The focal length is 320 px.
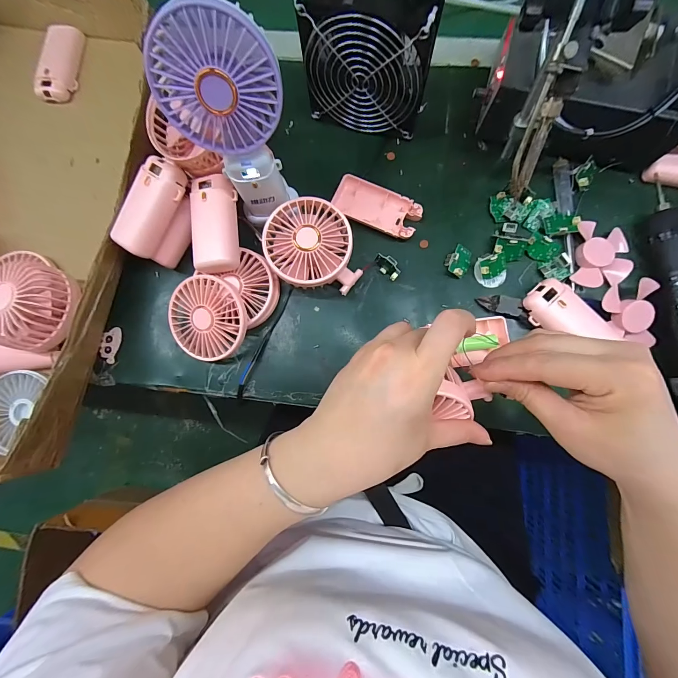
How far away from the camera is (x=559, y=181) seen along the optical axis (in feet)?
1.115

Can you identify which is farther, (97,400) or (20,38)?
(97,400)

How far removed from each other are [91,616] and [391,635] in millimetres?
182

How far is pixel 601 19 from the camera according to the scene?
0.189 m

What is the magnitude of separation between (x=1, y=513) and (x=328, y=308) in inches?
52.11

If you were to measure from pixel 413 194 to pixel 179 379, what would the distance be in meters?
0.329

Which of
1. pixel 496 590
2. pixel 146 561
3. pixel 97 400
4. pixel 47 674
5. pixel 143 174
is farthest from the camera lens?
pixel 97 400

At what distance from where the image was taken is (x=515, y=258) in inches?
13.34

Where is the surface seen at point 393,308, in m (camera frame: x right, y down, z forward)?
(0.059, -0.033, 0.348)

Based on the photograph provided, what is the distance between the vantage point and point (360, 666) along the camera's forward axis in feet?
0.564

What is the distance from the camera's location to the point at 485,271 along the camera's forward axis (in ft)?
1.081

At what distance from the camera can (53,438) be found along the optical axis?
325 mm

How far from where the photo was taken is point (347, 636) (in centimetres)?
18.3

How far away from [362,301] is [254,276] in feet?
0.394

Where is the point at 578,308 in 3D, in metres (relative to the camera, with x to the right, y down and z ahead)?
(0.233, -0.030, 0.311)

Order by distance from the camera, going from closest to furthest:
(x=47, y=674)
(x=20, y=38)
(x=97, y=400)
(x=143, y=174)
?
(x=47, y=674) → (x=143, y=174) → (x=20, y=38) → (x=97, y=400)

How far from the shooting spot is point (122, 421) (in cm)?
112.5

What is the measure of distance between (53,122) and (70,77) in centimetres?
15.6

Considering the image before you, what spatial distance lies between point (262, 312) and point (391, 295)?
14.0cm

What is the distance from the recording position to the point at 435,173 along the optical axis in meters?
0.359

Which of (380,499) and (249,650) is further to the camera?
(380,499)

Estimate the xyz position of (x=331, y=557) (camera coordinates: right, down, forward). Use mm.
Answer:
(-6, 179, 263)

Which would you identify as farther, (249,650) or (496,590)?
(496,590)
